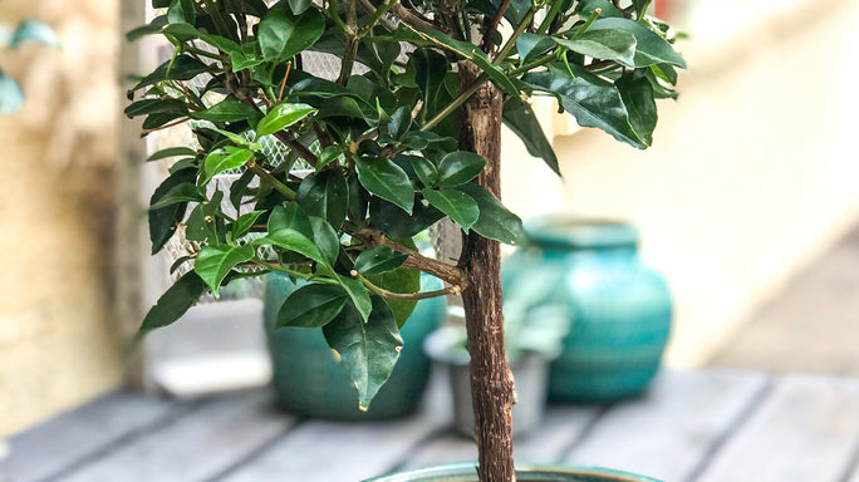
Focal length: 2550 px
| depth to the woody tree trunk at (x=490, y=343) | 111cm |
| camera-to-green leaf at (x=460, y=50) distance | 98cm |
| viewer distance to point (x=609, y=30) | 100cm |
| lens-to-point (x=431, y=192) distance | 101cm |
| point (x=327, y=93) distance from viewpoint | 100cm |
